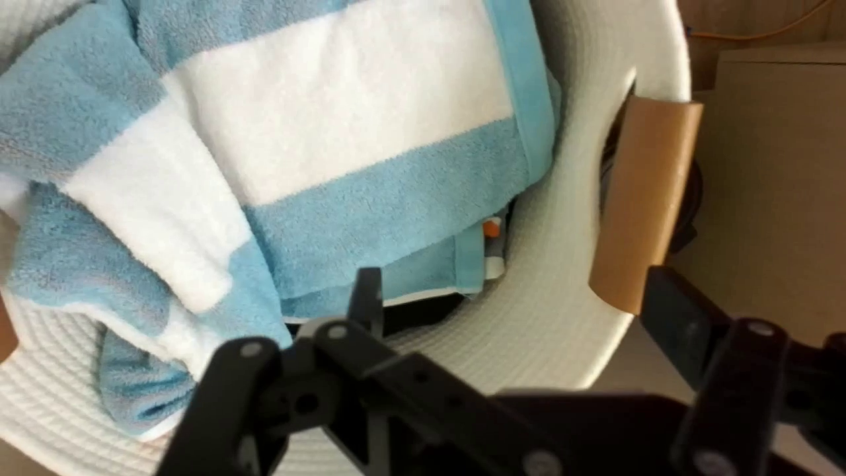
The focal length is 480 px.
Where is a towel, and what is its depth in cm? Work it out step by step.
Position in the image: (260, 146)
Edge pixels: (22, 219), (482, 219)
Apparent size = 482 - 22 = 460 px
Actual size ~ 28.7 cm
Depth = focal length * actual size / apparent size = 480 * 28.7 / 460 = 29.9 cm
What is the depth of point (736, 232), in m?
0.963
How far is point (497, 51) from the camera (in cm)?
31.9
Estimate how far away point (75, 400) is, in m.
0.303
